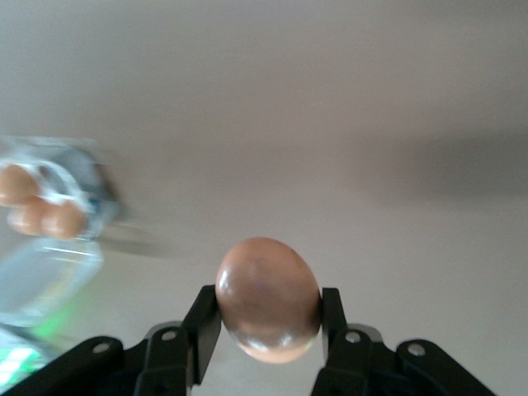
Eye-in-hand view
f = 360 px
Question: Grasp planning: width of the egg?
Answer: 44mm

